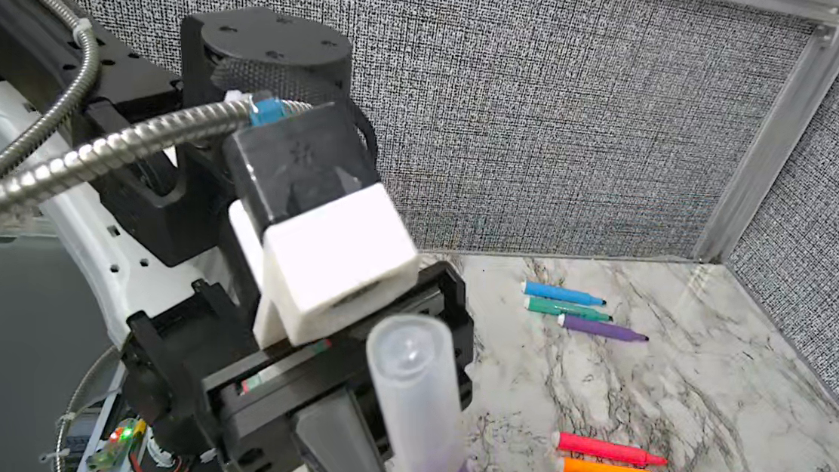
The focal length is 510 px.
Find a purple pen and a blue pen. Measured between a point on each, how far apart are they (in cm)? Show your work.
Purple pen: pixel (603, 328), depth ≈ 66.3 cm
Blue pen: pixel (548, 291), depth ≈ 69.5 cm
Offset in the image plane ≈ 8.0 cm
Depth offset = 69.5 - 66.3 = 3.2 cm
Straight-line distance = √(offset in the image plane² + depth offset²) = √(8.0² + 3.2²) = 8.6 cm
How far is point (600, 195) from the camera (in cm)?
82.9
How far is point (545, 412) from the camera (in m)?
0.557
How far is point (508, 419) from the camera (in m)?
0.541
